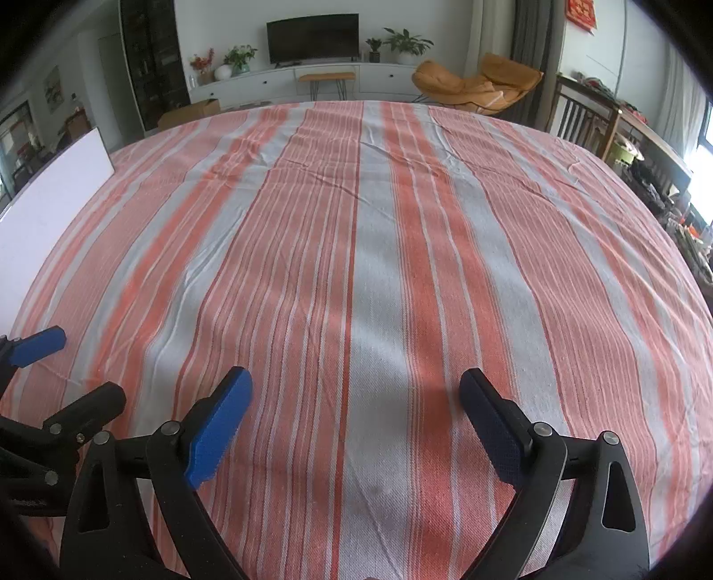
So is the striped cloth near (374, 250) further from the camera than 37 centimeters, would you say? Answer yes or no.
No

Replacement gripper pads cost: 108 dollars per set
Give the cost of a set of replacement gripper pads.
108 dollars

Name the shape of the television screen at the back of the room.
Rectangular

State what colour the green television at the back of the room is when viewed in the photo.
Black

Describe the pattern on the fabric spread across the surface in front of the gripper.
It has red and pale grey stripes of varying widths.

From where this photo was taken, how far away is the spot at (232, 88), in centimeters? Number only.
184.7

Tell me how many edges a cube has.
Twelve edges

